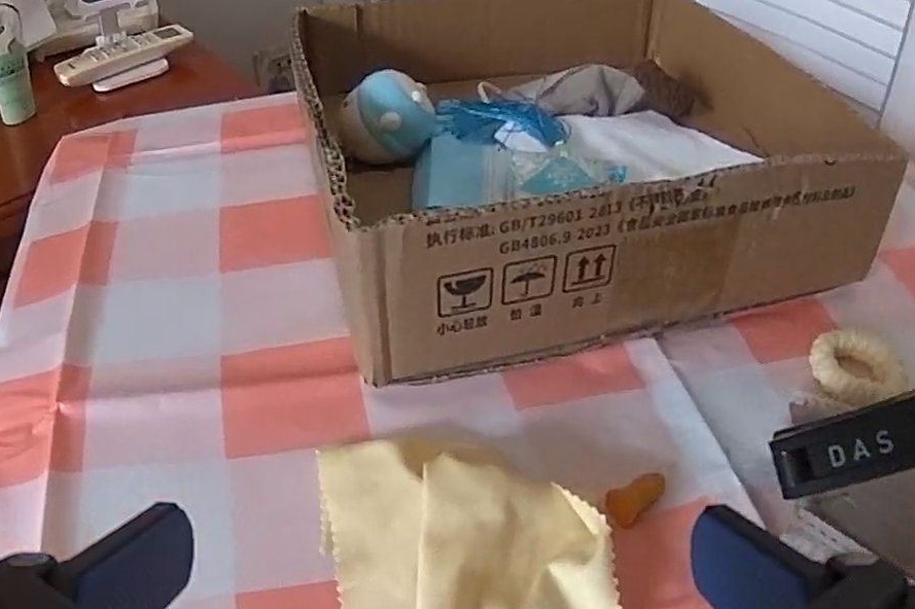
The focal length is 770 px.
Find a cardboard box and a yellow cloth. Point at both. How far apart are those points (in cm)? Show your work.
Cardboard box: at (442, 290), depth ≈ 27.1 cm
Yellow cloth: at (477, 582), depth ≈ 22.3 cm
Offset across the image ≈ 9.1 cm
Depth offset = 27.1 − 22.3 = 4.8 cm
Distance = √(offset across the image² + depth offset²) = √(9.1² + 4.8²) = 10.3 cm
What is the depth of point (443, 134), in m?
0.387
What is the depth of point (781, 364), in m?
0.312
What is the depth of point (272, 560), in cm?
24.3
